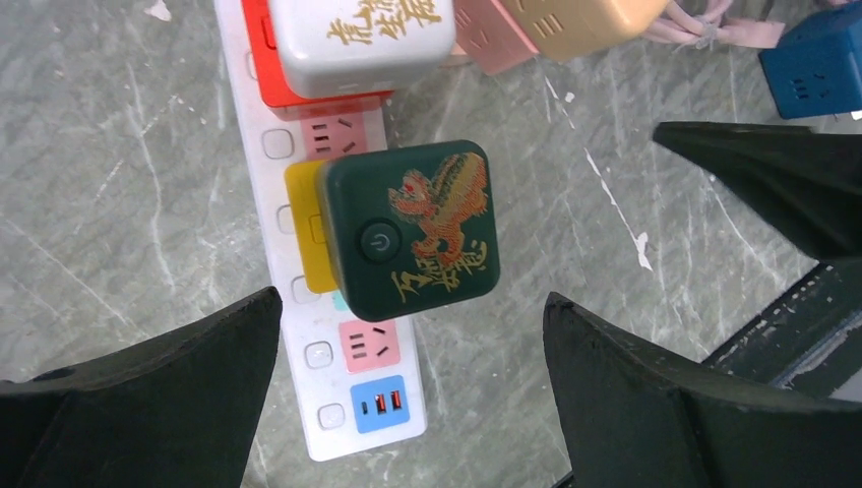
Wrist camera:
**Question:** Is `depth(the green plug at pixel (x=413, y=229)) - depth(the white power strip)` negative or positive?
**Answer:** Negative

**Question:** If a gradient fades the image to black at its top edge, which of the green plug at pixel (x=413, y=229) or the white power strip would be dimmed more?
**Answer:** The green plug

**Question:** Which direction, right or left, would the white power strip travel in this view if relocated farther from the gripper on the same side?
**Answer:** Left

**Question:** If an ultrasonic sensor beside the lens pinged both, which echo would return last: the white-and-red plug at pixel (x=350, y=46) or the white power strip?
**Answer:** The white power strip

